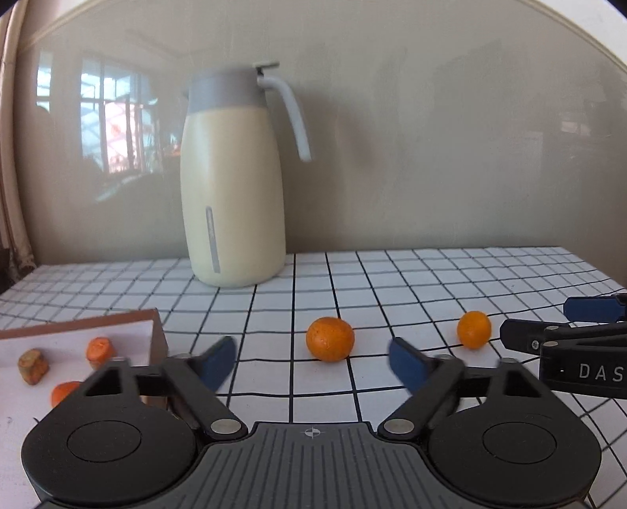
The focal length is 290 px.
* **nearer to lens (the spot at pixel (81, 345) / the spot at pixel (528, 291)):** The spot at pixel (81, 345).
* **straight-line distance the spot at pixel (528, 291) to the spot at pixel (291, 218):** 15 in.
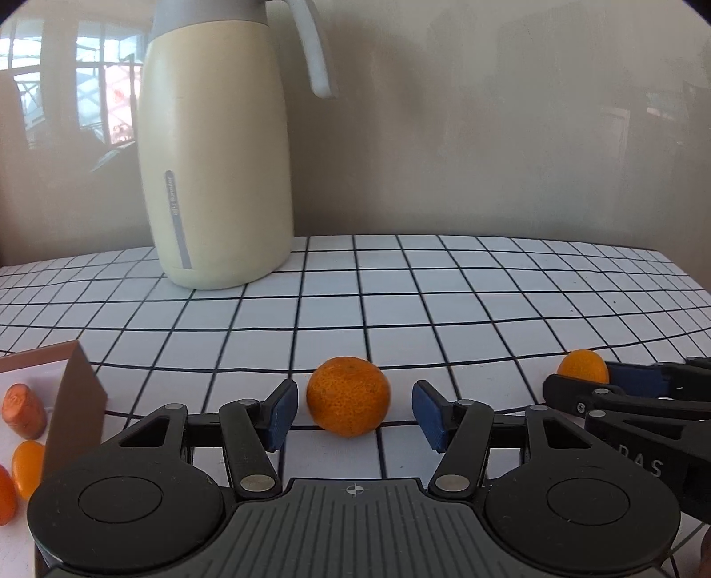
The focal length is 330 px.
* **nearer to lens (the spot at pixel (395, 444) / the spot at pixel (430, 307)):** The spot at pixel (395, 444).
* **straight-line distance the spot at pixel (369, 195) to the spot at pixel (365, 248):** 3 in.
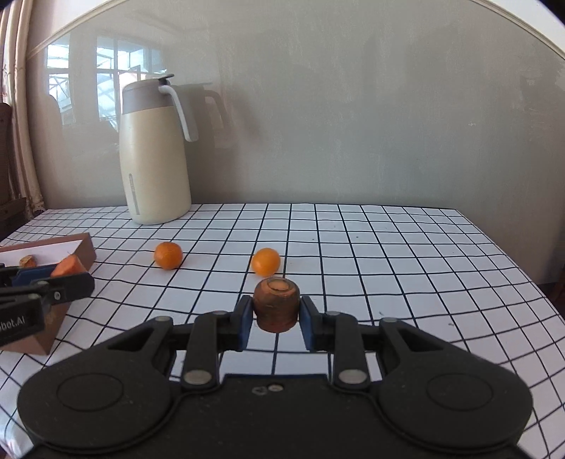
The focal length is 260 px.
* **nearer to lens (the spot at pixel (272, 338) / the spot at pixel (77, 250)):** The spot at pixel (272, 338).
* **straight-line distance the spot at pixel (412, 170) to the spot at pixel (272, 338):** 18 in.
